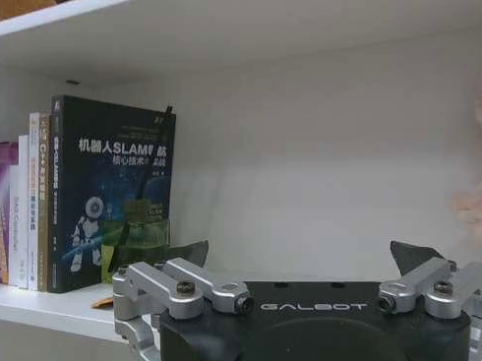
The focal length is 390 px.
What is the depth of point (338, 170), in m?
0.54
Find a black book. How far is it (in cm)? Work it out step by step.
Position in the image: (110, 150)
Endpoints: (50, 193), (170, 197)
Size in pixels = sqrt((170 - 50)^2 + (197 - 193)^2) = 120 px
Real size ≈ 18.7 cm
Depth = focal length * real size / size in pixels = 390 * 18.7 / 120 = 60.8 cm
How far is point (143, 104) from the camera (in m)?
0.69
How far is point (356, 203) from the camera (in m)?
0.53
